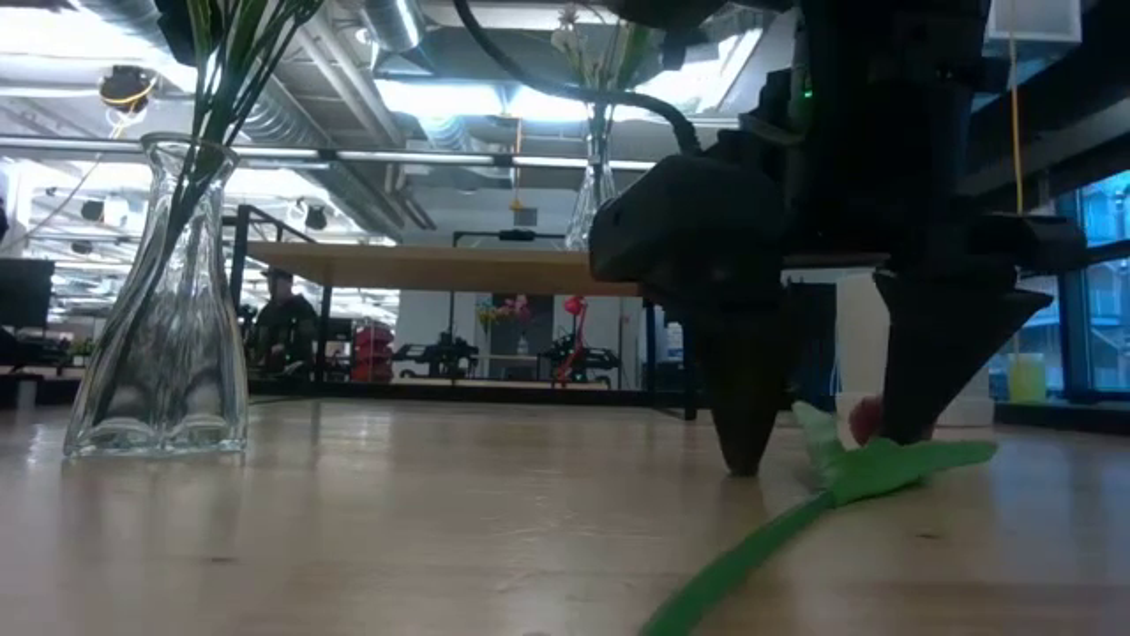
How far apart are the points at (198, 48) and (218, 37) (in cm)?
1.7
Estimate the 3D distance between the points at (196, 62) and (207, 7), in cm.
5.8
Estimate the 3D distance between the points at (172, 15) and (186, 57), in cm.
2.9
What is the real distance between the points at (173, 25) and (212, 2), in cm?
5.6
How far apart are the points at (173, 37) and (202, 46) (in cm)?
3.0
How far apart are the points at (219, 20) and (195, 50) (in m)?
0.055
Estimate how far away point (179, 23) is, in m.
0.424
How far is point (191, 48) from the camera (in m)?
0.434
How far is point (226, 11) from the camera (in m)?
0.466
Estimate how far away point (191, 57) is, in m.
0.441
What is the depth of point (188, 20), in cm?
44.3
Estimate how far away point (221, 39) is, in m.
0.466
